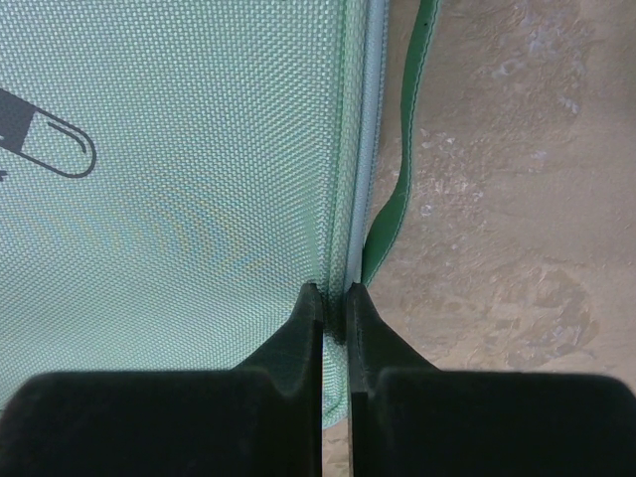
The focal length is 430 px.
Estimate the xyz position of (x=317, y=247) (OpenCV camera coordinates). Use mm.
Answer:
(0, 3, 145)

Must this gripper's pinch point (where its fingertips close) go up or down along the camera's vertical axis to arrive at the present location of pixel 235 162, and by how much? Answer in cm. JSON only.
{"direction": "up", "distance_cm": 4.1}

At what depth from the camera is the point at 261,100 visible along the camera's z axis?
0.413 ft

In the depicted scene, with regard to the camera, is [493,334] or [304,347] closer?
[304,347]

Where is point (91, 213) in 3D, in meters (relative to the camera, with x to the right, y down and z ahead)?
(-0.075, -0.008, 0.148)

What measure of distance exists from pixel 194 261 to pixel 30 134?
63mm

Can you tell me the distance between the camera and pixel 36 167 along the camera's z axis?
14.1 cm

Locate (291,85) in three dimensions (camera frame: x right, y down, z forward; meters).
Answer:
(-0.007, -0.043, 0.122)

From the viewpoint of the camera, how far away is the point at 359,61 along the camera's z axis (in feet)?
0.375

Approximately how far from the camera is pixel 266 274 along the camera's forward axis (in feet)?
0.506

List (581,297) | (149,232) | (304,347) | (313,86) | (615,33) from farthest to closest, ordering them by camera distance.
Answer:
(581,297), (615,33), (149,232), (313,86), (304,347)

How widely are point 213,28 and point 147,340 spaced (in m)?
0.119

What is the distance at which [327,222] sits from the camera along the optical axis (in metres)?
0.138

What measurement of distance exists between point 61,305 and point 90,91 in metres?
0.085

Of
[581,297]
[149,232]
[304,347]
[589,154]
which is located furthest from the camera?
[581,297]

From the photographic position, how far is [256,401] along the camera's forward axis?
35 millimetres

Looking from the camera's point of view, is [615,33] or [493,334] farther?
[493,334]

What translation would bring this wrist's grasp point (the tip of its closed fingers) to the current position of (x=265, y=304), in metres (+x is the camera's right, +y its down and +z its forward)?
(-0.026, 0.007, 0.011)

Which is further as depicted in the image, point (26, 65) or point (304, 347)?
point (26, 65)

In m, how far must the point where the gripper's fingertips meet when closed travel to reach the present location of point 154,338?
0.078

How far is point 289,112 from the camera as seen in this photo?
0.413 feet

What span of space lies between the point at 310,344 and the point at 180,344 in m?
0.100

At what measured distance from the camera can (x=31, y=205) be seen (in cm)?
14.7

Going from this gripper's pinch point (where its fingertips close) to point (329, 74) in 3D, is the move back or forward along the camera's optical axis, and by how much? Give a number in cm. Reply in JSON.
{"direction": "back", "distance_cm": 3.0}

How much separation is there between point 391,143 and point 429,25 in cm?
5.3

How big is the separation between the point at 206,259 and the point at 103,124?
0.174 feet

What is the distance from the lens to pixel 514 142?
0.197 m
